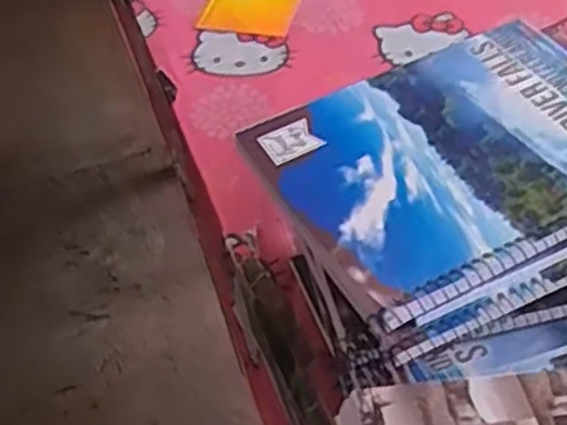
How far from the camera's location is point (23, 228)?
1785mm

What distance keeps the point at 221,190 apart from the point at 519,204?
223 millimetres

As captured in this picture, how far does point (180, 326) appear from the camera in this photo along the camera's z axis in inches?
60.15

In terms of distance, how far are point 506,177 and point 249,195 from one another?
19.2 centimetres

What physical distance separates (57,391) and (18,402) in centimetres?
7.5

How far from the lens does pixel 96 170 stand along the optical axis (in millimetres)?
1908

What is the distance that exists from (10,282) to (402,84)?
1.425 metres

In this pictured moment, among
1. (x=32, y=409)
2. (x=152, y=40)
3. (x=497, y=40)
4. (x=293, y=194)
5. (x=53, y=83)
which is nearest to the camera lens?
(x=293, y=194)

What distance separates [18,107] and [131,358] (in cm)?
58.4

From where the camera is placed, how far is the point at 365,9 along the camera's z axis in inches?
27.82

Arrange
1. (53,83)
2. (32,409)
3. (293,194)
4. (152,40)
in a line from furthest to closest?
1. (53,83)
2. (32,409)
3. (152,40)
4. (293,194)

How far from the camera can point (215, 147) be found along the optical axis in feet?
1.957

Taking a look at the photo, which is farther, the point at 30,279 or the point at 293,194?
the point at 30,279

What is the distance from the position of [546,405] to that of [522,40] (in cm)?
26.0

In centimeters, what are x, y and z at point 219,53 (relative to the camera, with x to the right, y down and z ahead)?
(-5.3, -13.3, 67.1)

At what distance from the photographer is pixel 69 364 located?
1509 mm

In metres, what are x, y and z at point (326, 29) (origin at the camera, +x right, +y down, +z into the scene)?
(0.037, -0.157, 0.689)

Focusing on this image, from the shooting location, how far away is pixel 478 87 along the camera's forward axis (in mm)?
454

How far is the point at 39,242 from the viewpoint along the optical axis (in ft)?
5.747

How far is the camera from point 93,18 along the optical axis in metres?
1.563

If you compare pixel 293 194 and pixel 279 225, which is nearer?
pixel 293 194

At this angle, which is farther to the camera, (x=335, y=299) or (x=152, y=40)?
(x=152, y=40)

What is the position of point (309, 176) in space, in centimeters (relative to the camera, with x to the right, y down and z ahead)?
(1.4, -1.8, 41.0)
